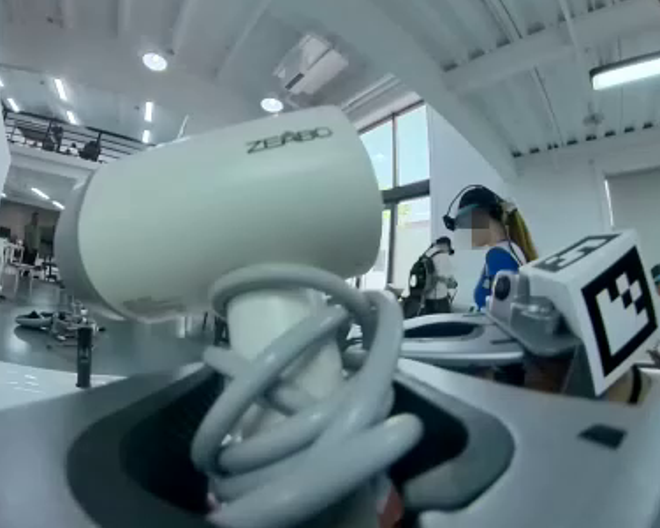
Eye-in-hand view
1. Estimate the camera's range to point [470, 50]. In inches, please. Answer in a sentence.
Relative to the camera, point [470, 50] sits at a depth of 58.1 inches.
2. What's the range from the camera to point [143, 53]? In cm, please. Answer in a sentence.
Relative to the camera, point [143, 53] sits at a depth of 423.3 centimetres.
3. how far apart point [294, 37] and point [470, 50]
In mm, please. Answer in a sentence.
Measured in 3D, the distance from point [294, 37] to point [470, 50] is 4573 millimetres.
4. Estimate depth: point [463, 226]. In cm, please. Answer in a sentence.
The camera sees point [463, 226] at a depth of 105.9 centimetres.
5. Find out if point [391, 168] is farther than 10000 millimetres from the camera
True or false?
false
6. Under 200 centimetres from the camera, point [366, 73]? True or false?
false
